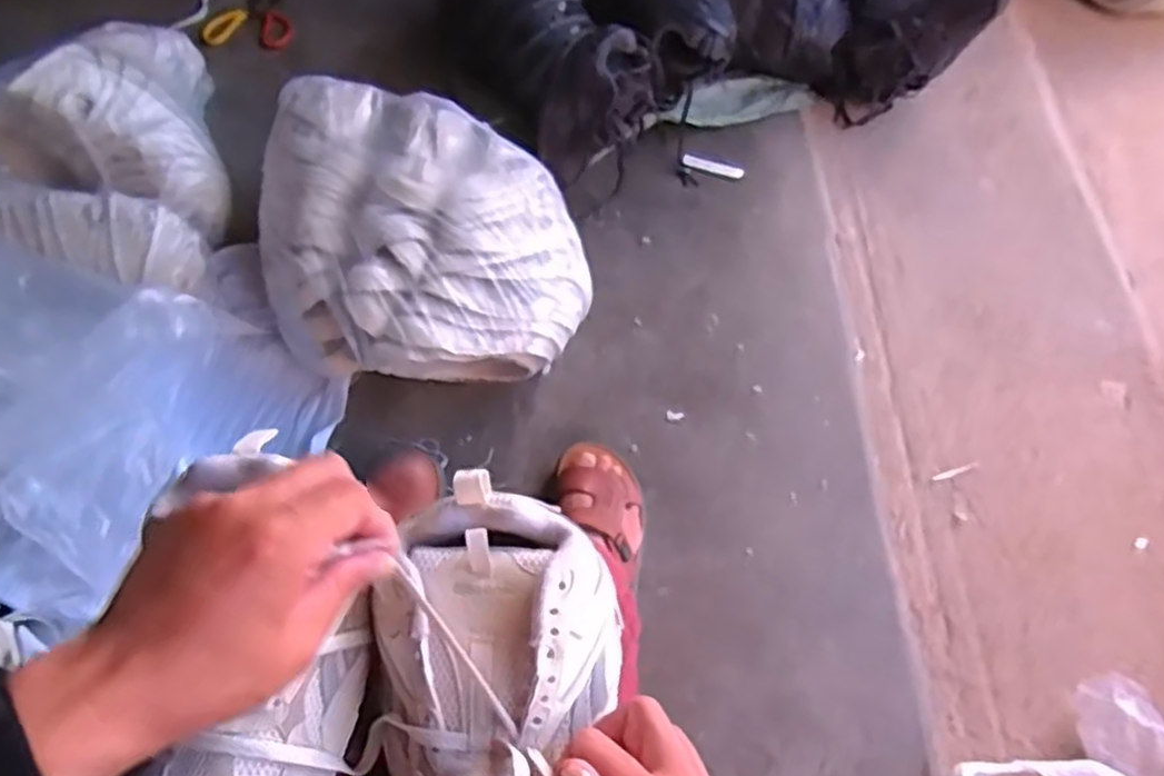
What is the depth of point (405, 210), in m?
0.931
